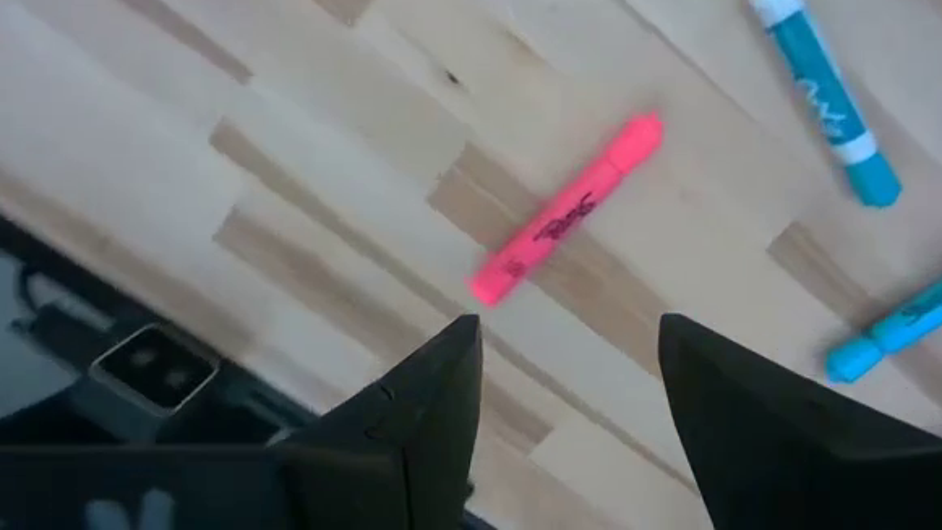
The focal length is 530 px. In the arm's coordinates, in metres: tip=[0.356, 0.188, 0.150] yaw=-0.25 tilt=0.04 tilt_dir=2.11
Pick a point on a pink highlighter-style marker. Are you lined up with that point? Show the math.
Pink highlighter-style marker: pixel (566, 211)
Spot straight below the gripper: (553, 176)
Error right in the image ≈ 0.007 m
Error up in the image ≈ -0.014 m
Image right, in the arm's axes = (cos(yaw), sin(yaw)) = (cos(-0.25), sin(-0.25)) = (0.969, -0.247)
Image up, in the arm's axes = (-sin(yaw), cos(yaw)) = (0.247, 0.969)
Move = error right · image right + error up · image up = 0.007 · (0.969, -0.247) + (-0.014) · (0.247, 0.969) = (0.003, -0.015) m
New position = tip + move = (0.356, 0.188) + (0.003, -0.015) = (0.359, 0.173) m
Length of the move = √(0.003² + (-0.015)²) = 0.015 m
Lined up (within 0.02 m)? 0.015 < 0.02, so yes
